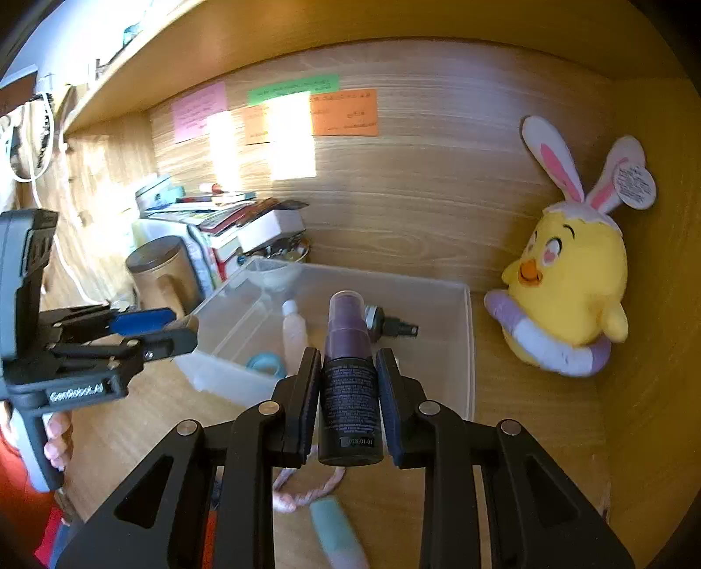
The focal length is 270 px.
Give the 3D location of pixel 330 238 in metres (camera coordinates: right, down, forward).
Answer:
(-0.023, -0.077, 0.405)

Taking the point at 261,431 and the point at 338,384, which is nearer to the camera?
the point at 261,431

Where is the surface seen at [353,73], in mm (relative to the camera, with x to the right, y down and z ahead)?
(10, -267, 256)

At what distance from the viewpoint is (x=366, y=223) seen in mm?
372

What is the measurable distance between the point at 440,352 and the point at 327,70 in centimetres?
37.2

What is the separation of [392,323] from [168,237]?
327mm

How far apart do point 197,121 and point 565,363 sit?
1.965 feet

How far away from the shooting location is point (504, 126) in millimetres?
234

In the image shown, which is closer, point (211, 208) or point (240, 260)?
point (211, 208)

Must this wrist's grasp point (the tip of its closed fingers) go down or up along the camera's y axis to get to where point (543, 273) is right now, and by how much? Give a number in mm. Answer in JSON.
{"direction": "up", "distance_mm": 51}

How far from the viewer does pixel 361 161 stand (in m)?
0.325

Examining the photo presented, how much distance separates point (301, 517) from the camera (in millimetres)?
150

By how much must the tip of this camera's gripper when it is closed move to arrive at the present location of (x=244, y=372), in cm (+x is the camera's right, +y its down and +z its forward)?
(-7.5, 2.4, 5.2)

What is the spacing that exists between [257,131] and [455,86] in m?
0.282

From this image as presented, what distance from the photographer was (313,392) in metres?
0.092

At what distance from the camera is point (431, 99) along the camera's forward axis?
0.817 ft

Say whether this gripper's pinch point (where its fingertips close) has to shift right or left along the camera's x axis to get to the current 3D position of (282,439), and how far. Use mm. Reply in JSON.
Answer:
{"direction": "left", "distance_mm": 19}

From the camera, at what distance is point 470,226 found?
1.056 ft

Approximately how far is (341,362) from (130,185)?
0.558 meters

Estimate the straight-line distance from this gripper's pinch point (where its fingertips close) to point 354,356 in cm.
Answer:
2.0

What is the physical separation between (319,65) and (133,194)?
1.165 ft

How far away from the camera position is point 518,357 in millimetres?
261

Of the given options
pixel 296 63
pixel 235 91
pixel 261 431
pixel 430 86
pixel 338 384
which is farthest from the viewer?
pixel 235 91

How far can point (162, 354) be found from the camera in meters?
0.136

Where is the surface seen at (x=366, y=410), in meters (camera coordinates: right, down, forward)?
(0.008, 0.044, 0.092)

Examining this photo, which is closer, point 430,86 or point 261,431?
point 261,431

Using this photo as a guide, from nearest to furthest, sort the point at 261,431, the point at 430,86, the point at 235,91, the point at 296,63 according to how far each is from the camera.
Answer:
the point at 261,431 < the point at 430,86 < the point at 296,63 < the point at 235,91
